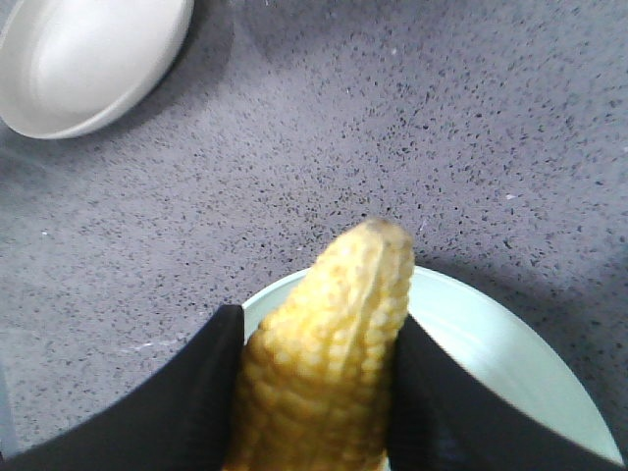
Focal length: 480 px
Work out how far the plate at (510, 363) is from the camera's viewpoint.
18.6 cm
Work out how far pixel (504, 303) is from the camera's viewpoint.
21.1 cm
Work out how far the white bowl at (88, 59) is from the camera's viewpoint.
37.7 cm
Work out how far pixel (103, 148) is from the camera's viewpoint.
34.7 cm
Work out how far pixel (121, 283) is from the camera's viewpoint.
29.9 cm
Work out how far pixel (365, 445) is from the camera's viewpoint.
9.5 cm
